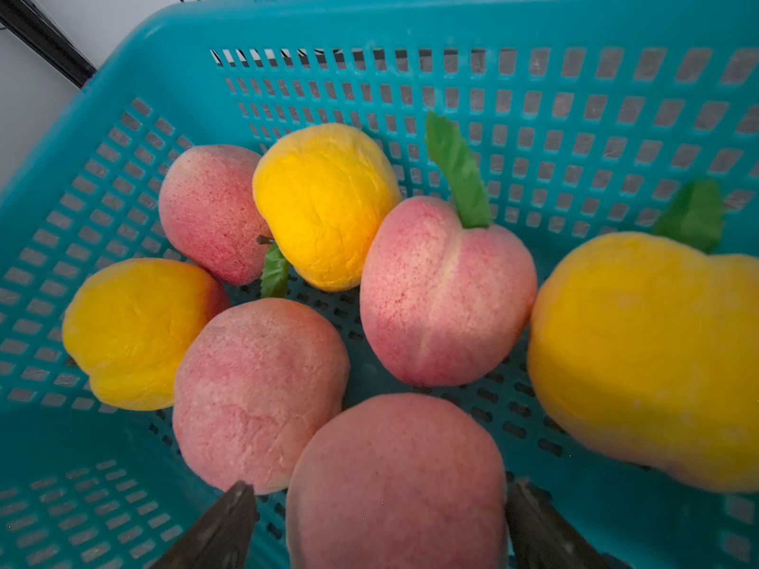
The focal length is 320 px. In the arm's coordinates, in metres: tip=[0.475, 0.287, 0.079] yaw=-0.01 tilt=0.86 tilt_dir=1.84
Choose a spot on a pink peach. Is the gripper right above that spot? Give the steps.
Pink peach: pixel (396, 472)
Going straight down, the gripper lands at: (398, 467)
Offset right in the image ≈ 0.001 m
Offset up in the image ≈ 0.000 m
Image right, in the arm's axes = (cos(yaw), sin(yaw)) = (cos(-0.01), sin(-0.01)) = (1.000, -0.010)
Image up, in the arm's axes = (-sin(yaw), cos(yaw)) = (0.010, 1.000)
Move = offset right × image right + offset up × image up = 0.001 × (1.000, -0.010) + 0.000 × (0.010, 1.000) = (0.001, 0.000) m
New position = tip + move = (0.475, 0.287) + (0.001, 0.000) = (0.476, 0.287) m
Distance to move = √(0.001² + 0.000²) = 0.001 m
Lined up (within 0.02 m)? 0.001 < 0.02, so yes
